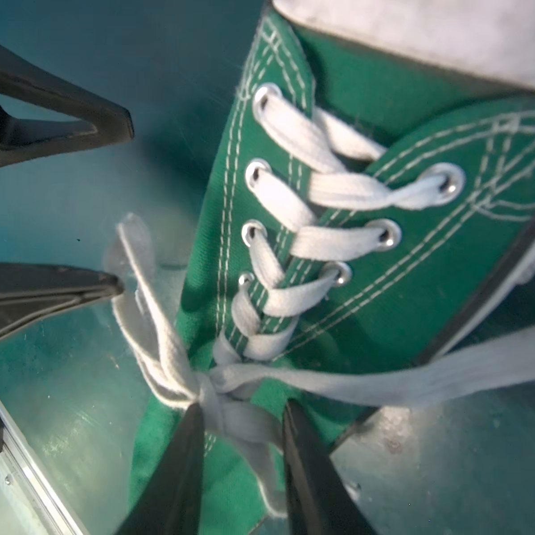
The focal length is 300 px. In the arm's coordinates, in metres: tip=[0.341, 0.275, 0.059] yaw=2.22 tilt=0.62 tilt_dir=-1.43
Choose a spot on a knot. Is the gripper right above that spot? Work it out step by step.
Knot: pixel (206, 393)
Spot straight below the gripper: (233, 416)
Error right in the image ≈ -0.007 m
Error up in the image ≈ 0.008 m
Image right, in the arm's axes = (cos(yaw), sin(yaw)) = (cos(2.22), sin(2.22)) = (-0.605, 0.797)
Image up, in the arm's axes = (-sin(yaw), cos(yaw)) = (-0.797, -0.605)
Move = error right × image right + error up × image up = -0.007 × (-0.605, 0.797) + 0.008 × (-0.797, -0.605) = (-0.002, -0.010) m
Goal = tip + move = (0.341, 0.275) + (-0.002, -0.010) = (0.339, 0.265) m
Distance to move = √((-0.002)² + (-0.010)²) = 0.010 m
Lined up (within 0.02 m)? 0.010 < 0.02, so yes
